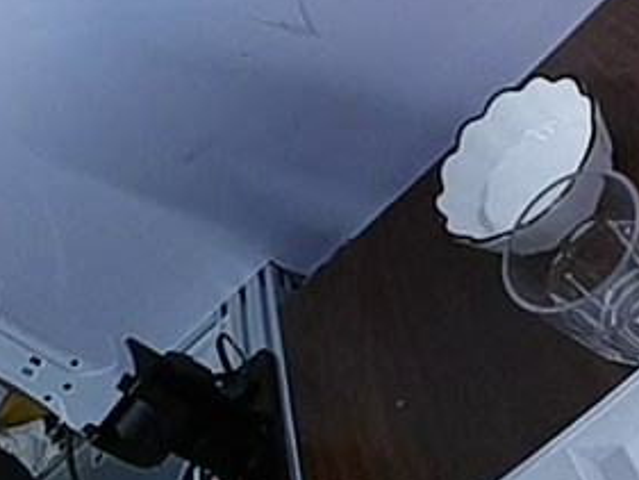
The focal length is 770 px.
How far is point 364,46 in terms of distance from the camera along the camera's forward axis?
2.194 ft

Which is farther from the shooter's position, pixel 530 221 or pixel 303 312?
pixel 303 312

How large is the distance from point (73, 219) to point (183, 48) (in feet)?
0.69

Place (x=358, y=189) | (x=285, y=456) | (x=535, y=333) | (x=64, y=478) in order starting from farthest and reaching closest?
(x=64, y=478), (x=358, y=189), (x=285, y=456), (x=535, y=333)

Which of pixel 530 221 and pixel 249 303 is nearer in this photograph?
pixel 530 221

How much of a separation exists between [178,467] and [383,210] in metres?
0.31

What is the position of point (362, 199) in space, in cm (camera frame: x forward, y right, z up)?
(76.0, 4.2, 4.0)

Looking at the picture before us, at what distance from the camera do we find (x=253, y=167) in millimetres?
726

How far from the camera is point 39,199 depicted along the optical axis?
2.350ft

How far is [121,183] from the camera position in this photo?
0.72 m

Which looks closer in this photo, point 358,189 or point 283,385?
point 283,385

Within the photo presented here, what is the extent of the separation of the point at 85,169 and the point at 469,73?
1.218 ft

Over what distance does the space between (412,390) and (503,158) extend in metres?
0.18

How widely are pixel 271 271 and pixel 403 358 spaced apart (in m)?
0.25

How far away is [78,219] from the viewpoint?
73.5 centimetres

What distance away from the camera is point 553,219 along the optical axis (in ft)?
1.43

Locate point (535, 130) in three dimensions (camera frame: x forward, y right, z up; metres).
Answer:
(0.547, 0.158, 0.078)

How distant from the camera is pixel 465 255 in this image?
574 millimetres

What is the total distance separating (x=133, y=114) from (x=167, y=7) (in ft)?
0.35

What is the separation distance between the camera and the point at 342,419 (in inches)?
22.79

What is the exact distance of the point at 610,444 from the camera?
381 mm

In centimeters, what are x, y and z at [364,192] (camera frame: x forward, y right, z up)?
(75.6, 4.5, 4.7)

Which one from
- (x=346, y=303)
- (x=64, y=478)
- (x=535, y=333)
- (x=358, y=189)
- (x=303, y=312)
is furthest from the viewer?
(x=64, y=478)
